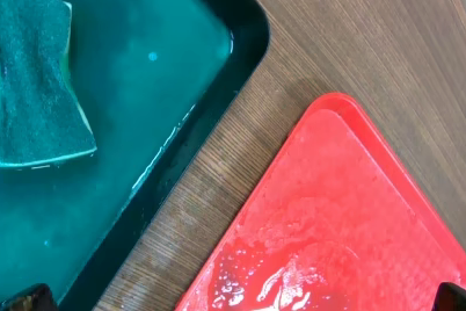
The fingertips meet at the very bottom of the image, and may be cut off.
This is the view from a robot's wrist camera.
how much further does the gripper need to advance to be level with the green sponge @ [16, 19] Looks like 13.2 centimetres.
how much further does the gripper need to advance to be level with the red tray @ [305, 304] Looks like 19.6 centimetres.
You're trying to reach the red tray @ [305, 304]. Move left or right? Right, as far as I can tell.
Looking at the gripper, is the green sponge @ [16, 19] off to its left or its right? Left.
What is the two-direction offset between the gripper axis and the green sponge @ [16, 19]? Move the gripper 11.5 centimetres to the left and 5.8 centimetres up.
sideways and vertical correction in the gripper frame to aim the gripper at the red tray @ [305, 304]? Aligning the claw with the red tray @ [305, 304] in the end effector's frame takes 5.8 centimetres to the right and 20.1 centimetres down.
